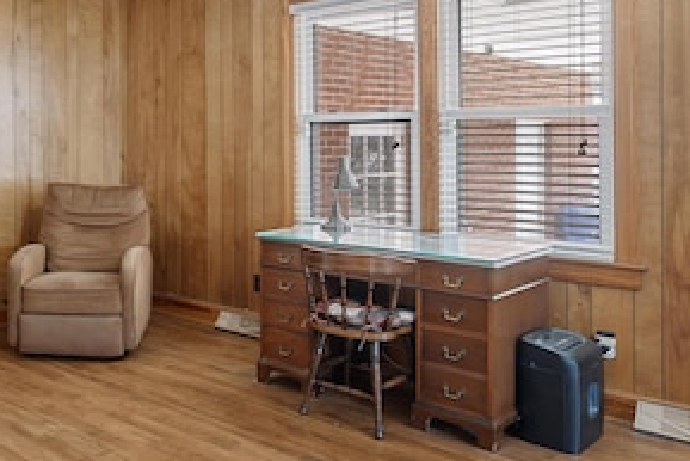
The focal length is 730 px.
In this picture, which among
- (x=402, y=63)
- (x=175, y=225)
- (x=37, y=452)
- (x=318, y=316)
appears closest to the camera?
(x=37, y=452)

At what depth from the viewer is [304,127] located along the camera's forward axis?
470 cm

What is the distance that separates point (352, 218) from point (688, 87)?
6.00ft

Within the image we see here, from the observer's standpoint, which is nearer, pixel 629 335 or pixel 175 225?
pixel 629 335

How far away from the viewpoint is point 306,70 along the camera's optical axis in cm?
467

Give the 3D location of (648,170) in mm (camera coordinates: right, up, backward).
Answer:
(1288, 287, -3621)

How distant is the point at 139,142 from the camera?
17.9 feet

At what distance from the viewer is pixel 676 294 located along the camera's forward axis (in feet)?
11.9

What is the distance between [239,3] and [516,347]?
277 centimetres

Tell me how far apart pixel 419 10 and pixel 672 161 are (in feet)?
4.71

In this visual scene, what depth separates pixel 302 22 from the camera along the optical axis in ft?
15.2

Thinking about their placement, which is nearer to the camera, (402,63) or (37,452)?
(37,452)

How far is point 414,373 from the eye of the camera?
379 cm

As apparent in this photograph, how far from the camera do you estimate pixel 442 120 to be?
4.14 metres

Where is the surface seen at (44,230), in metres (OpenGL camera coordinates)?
(-2.00, -0.01, -4.62)

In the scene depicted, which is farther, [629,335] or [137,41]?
[137,41]

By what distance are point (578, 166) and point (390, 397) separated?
1440mm

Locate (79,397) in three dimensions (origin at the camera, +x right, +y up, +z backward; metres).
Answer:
(-1.33, -0.85, -3.60)

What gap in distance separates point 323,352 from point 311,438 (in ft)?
1.71

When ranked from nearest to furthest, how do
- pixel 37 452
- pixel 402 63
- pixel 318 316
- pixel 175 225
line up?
pixel 37 452 < pixel 318 316 < pixel 402 63 < pixel 175 225

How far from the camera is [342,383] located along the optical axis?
409 cm

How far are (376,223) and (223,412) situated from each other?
1.46 metres

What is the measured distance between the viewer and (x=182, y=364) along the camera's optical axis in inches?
167
